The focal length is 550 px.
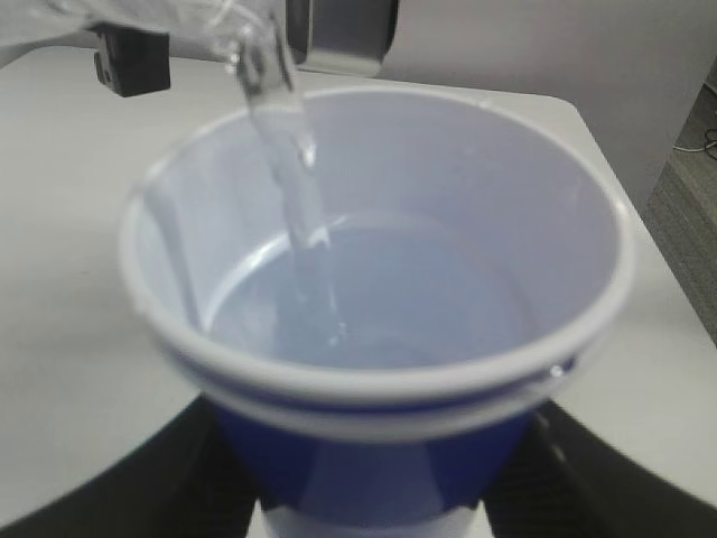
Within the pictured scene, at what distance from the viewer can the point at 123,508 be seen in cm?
6.6

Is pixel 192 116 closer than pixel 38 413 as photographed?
No

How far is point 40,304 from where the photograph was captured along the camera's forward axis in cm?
29.6

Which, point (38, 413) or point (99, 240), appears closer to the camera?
point (38, 413)

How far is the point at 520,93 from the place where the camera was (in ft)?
2.007

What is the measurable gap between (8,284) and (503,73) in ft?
1.641

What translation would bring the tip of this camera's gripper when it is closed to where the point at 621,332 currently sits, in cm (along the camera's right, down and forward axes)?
(14.5, 1.1, 19.3)

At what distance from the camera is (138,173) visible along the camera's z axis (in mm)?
408

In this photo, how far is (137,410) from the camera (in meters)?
0.247

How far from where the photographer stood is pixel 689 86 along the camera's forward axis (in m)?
0.595

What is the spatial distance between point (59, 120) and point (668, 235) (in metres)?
1.367

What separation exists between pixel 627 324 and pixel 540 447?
268 millimetres

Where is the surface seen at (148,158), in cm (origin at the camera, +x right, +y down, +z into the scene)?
(-16.2, -7.1, 42.7)

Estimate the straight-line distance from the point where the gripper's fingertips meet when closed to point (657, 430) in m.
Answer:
0.203

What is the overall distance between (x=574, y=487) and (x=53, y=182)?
40.9cm

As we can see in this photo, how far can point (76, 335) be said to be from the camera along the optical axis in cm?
28.0

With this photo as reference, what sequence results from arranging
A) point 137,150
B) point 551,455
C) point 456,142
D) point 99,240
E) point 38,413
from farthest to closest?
1. point 137,150
2. point 99,240
3. point 38,413
4. point 456,142
5. point 551,455

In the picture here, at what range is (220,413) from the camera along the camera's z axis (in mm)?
88

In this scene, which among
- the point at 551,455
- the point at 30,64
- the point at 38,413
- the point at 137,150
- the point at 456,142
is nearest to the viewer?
the point at 551,455

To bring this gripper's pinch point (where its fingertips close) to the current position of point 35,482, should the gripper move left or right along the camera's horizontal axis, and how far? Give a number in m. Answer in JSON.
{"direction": "left", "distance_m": 0.129}

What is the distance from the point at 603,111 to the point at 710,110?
183.3 cm

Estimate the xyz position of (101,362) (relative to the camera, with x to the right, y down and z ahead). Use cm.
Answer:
(-12.4, 5.4, 26.7)

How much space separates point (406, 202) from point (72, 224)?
11.84 inches

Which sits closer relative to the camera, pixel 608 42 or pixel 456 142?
pixel 456 142

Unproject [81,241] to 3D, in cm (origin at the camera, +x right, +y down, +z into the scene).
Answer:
(-17.0, -0.6, 34.1)

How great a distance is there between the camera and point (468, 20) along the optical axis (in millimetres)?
567

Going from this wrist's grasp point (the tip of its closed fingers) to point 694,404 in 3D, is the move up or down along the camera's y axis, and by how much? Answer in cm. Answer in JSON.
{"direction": "down", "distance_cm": 4.1}
